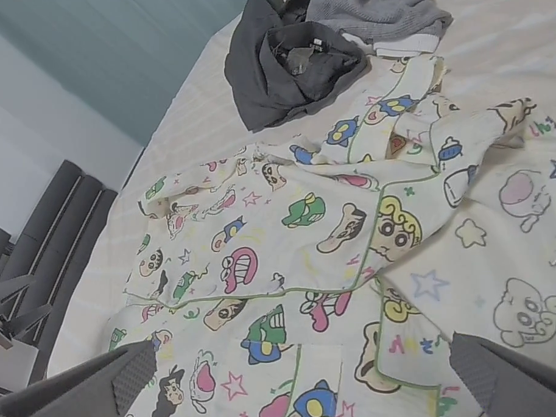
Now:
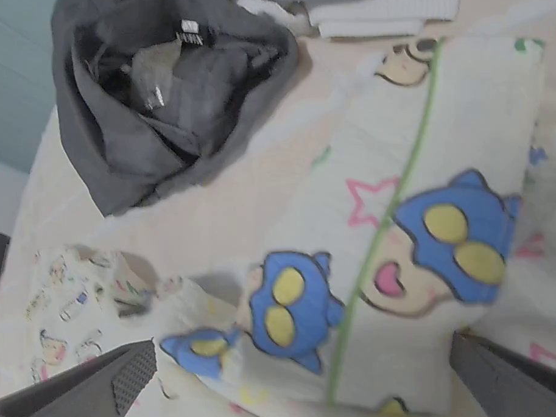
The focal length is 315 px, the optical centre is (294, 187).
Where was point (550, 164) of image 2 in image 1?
[436, 96]
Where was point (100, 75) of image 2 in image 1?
[275, 55]
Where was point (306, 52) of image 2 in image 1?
[369, 62]
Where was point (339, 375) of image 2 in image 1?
[352, 146]
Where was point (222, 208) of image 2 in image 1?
[319, 121]
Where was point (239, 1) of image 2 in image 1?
[343, 34]
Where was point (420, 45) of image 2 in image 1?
[405, 59]
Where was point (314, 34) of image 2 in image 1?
[374, 54]
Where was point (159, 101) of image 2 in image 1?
[299, 72]
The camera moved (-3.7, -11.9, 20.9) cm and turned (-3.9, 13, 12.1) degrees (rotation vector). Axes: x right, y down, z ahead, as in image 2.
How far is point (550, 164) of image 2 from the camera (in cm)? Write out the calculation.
In image 1: (436, 96)
Lens distortion: too large to triangulate
Depth ≈ 8.7 cm
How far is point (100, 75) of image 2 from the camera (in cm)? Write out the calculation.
In image 1: (275, 55)
Lens distortion: too large to triangulate
Depth ≈ 16.9 cm
